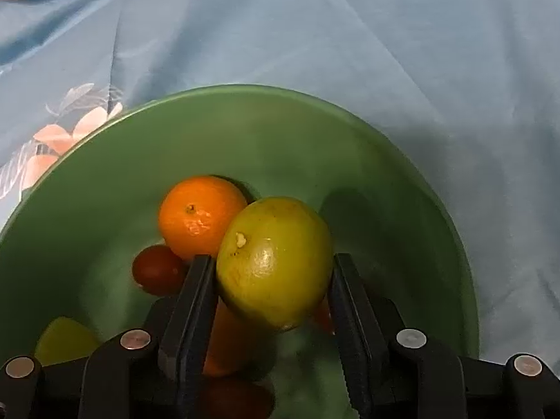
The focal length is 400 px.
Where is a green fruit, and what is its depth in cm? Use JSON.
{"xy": [67, 338], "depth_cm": 12.6}
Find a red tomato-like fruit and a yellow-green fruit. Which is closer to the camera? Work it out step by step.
Red tomato-like fruit: pixel (156, 268), depth: about 19.3 cm
Yellow-green fruit: pixel (275, 260), depth: about 10.0 cm
Depths: 10.0 < 19.3
Closer: yellow-green fruit
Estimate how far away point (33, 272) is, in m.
0.17
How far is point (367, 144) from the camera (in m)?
0.13
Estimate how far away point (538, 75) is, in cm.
21.1
